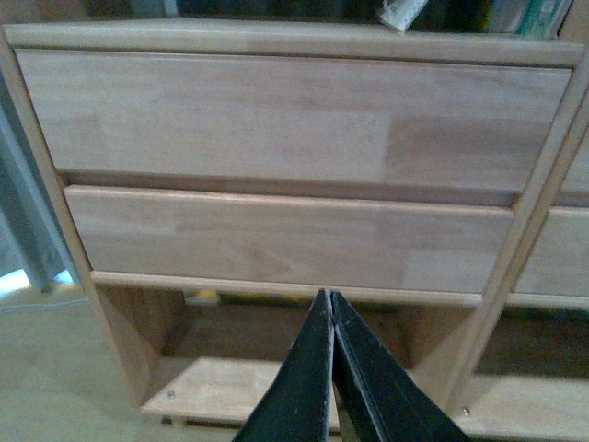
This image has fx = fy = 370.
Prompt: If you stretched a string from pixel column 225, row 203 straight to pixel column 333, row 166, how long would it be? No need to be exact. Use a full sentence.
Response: distance from pixel column 225, row 203 to pixel column 333, row 166 is roughly 134 millimetres

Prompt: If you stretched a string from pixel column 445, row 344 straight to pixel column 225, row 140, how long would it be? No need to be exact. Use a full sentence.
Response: distance from pixel column 445, row 344 to pixel column 225, row 140 is roughly 498 millimetres

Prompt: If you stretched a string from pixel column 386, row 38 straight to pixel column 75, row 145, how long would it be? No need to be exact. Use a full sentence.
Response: distance from pixel column 386, row 38 to pixel column 75, row 145 is roughly 346 millimetres

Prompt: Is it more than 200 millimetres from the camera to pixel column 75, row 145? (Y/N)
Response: Y

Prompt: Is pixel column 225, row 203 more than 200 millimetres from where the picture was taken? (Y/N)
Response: Y

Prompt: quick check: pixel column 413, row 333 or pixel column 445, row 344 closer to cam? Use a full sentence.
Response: Of pixel column 413, row 333 and pixel column 445, row 344, the shallower in depth is pixel column 445, row 344.

